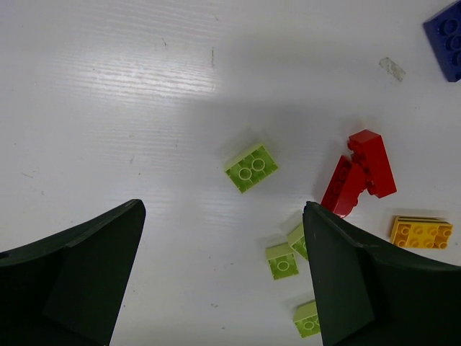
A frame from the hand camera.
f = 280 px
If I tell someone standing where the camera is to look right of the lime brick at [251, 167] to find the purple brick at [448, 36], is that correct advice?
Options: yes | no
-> yes
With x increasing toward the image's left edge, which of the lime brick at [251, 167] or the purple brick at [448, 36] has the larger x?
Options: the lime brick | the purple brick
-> the lime brick
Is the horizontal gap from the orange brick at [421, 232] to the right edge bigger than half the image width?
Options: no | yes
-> no
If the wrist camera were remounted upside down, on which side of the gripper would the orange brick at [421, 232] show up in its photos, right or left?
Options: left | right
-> left
